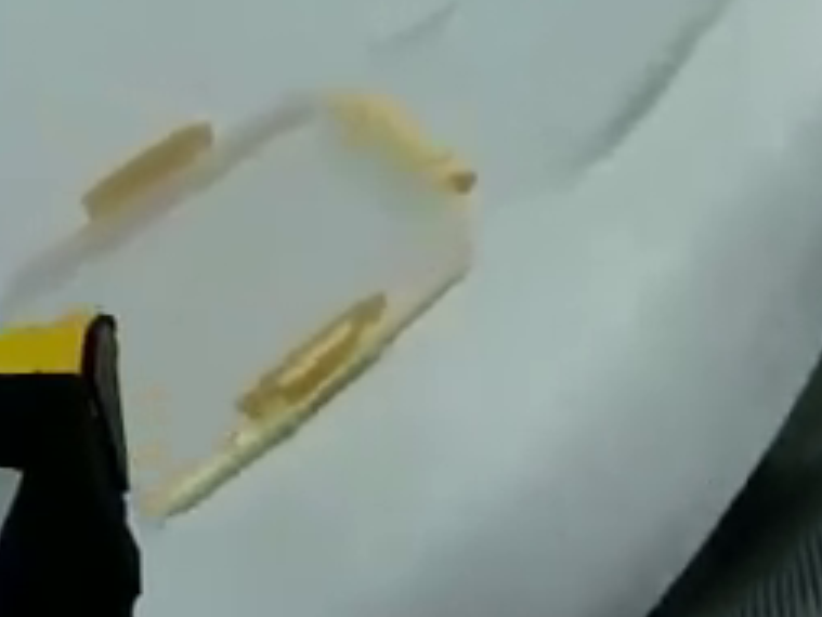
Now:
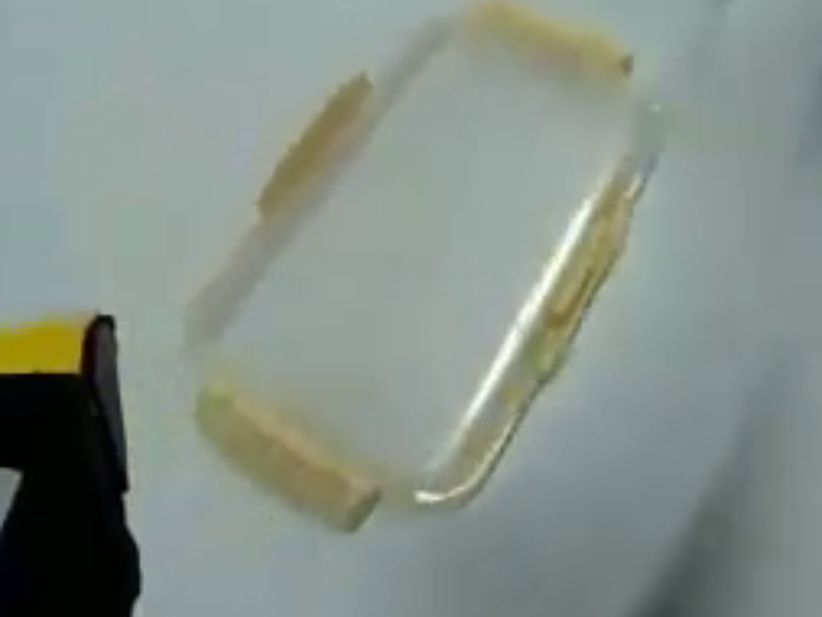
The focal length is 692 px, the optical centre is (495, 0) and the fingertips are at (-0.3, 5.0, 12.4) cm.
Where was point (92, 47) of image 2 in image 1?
[32, 28]
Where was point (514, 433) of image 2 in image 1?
[232, 474]
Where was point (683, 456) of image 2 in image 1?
[394, 535]
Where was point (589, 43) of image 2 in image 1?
[433, 158]
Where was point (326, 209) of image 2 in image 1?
[150, 232]
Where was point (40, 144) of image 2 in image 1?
out of view
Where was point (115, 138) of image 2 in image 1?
[16, 114]
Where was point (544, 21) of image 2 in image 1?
[400, 126]
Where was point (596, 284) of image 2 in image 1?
[344, 374]
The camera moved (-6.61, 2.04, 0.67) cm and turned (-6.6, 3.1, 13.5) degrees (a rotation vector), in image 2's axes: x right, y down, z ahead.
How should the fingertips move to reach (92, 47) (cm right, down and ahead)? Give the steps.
Match in image 1: (32, 28)
Lens distortion: too large to triangulate
Estimated depth ≈ 28.8 cm
Right of the camera ≈ -19.1 cm
Down from the camera ≈ 2.2 cm
From the fingertips = (right, down, depth) - fingertips = (-19.1, 2.2, 28.8) - (-0.3, 5.0, 12.4) = (-18.8, -2.8, 16.4) cm
Would the fingertips close on that exact spot? no
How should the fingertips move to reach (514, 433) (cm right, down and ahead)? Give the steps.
Match in image 1: (232, 474)
Lens distortion: too large to triangulate
Estimated depth ≈ 18.2 cm
Right of the camera ≈ 0.6 cm
Down from the camera ≈ 13.3 cm
From the fingertips = (right, down, depth) - fingertips = (0.6, 13.3, 18.2) - (-0.3, 5.0, 12.4) = (0.9, 8.3, 5.8) cm
Would the fingertips close on that exact spot? no
